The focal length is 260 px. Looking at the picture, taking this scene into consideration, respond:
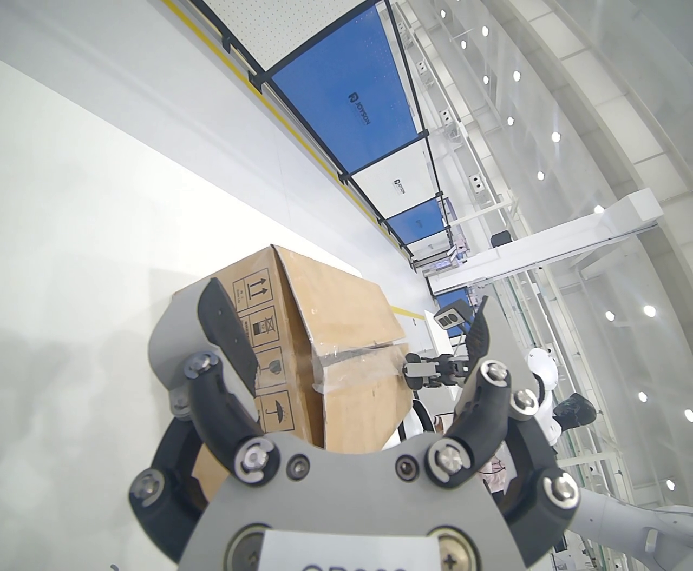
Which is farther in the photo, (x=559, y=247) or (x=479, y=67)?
(x=479, y=67)

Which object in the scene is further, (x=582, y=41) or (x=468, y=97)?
(x=468, y=97)

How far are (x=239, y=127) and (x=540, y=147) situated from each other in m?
5.752

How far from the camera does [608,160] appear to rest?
147.97 inches

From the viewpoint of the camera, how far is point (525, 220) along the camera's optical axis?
5.510 meters

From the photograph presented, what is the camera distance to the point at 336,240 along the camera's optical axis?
2564mm

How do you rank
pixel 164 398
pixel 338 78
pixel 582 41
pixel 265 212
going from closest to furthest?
pixel 164 398 → pixel 265 212 → pixel 338 78 → pixel 582 41

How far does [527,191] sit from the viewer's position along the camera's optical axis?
5551 millimetres

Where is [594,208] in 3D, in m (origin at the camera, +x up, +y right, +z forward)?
(1.355, 4.180, 4.229)

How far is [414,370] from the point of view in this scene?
45.4 centimetres

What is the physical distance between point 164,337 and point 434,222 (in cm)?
503.2

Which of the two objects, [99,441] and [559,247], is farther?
[559,247]

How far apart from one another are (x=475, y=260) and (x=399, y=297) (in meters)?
2.794

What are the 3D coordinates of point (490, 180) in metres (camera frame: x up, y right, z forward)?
(2.466, 3.186, 5.929)

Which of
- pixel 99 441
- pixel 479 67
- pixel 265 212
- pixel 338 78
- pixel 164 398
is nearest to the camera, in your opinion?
pixel 99 441

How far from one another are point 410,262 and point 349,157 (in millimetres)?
3237

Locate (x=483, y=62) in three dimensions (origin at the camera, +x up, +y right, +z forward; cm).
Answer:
(473.7, 272.7, 513.2)

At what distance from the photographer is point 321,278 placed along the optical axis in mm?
307

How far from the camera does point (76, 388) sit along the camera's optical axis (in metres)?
0.206

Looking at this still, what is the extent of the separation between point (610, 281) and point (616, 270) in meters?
0.276

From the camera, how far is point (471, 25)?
4795 mm

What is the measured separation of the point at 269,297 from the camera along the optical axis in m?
0.243

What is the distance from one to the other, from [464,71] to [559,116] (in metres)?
2.495
